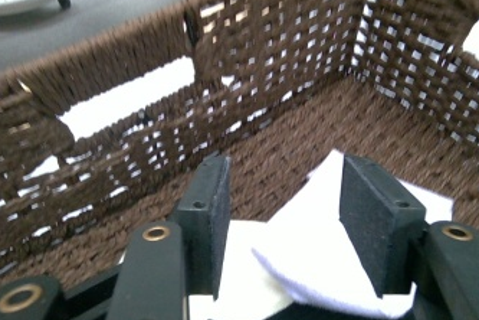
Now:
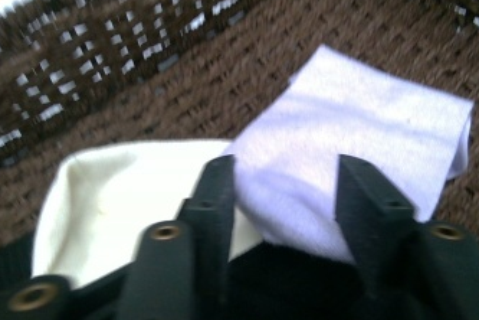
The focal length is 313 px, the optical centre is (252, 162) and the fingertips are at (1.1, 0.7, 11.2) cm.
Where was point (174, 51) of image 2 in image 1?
[216, 147]
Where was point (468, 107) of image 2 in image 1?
[450, 203]
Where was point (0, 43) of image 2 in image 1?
[103, 144]
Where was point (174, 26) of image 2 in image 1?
[219, 130]
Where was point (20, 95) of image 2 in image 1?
[104, 180]
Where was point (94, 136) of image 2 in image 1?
[150, 212]
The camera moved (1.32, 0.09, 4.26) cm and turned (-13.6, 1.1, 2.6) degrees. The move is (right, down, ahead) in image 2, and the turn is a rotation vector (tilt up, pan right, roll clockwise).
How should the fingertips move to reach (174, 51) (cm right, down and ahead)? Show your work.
Same point in image 1: (216, 147)
Lens distortion: small
Corrected for the turn = (216, 147) rotated by (13.6, -1.1, -2.6) degrees = (206, 72)
Shift in x = 206 - 174 = 32 px
Pixels from centre = 206 - 252 = -46 px
Depth = (focal length * move right - pixels from centre * move ahead) / shift = (313 * 1.32 - (-46) * 4.26) / 32 = (413.16 - (-195.96)) / 32 = 609.12 / 32 = 19.0 cm
Right of the camera = (x - centre x) * depth / focal length = (174 - 252) * 19.0 / 313 = -4.7 cm
Down from the camera = (y - centre y) * depth / focal length = (51 - 162) * 19.0 / 313 = -6.7 cm
From the fingertips = (right, down, depth) - fingertips = (-4.7, -6.7, 19.0) - (1.1, 0.7, 11.2) = (-5.8, -7.4, 7.8) cm
Between the fingers? no
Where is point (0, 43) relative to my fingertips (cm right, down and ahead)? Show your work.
Same point in image 1: (103, 144)
Lens distortion: small
Corrected for the turn = (103, 144) rotated by (13.6, -1.1, -2.6) degrees = (87, 74)
Shift in x = 87 - 0 = 87 px
Pixels from centre = 87 - 252 = -165 px
Depth = (focal length * move right - pixels from centre * move ahead) / shift = (313 * 1.32 - (-165) * 4.26) / 87 = (413.16 - (-702.9)) / 87 = 1116.06 / 87 = 12.8 cm
Right of the camera = (x - centre x) * depth / focal length = (0 - 252) * 12.8 / 313 = -10.3 cm
Down from the camera = (y - centre y) * depth / focal length = (43 - 162) * 12.8 / 313 = -4.9 cm
From the fingertips = (right, down, depth) - fingertips = (-10.3, -4.9, 12.8) - (1.1, 0.7, 11.2) = (-11.4, -5.6, 1.6) cm
Between the fingers? no
